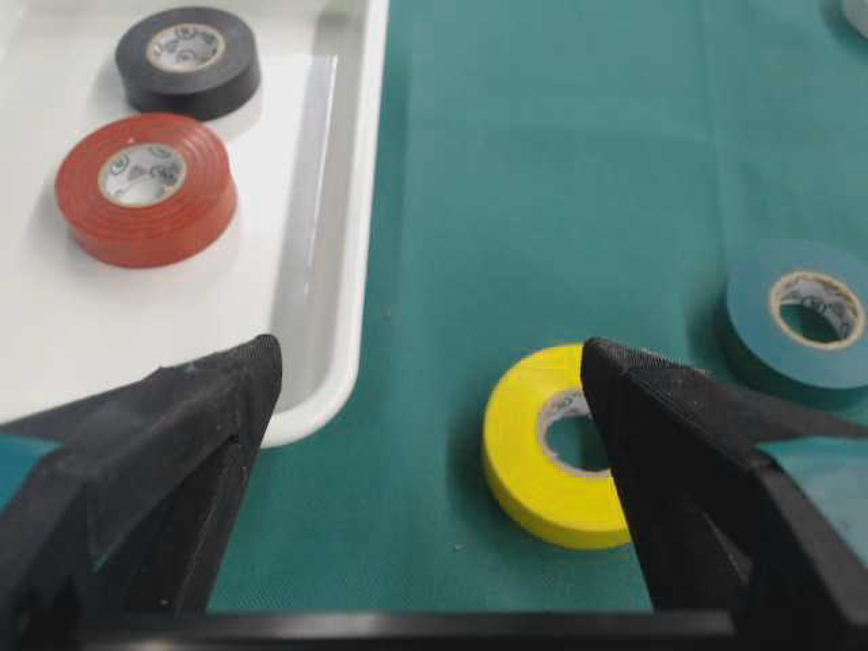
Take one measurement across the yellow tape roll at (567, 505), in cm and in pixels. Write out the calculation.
True size ≈ 7.0 cm
Edge pixels: (520, 361), (568, 547)
Size in pixels = √((568 − 520)² + (547 − 361)²) = 192 px
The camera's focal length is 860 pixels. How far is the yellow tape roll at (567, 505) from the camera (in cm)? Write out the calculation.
Depth = focal length × true size / size in pixels = 860 × 7.0 / 192 = 31.4 cm
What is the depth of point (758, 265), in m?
0.35
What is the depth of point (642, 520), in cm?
13.6
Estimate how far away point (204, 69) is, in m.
0.41
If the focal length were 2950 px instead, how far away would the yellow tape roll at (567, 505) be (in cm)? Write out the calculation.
Depth = focal length × true size / size in pixels = 2950 × 7.0 / 192 = 107.6 cm
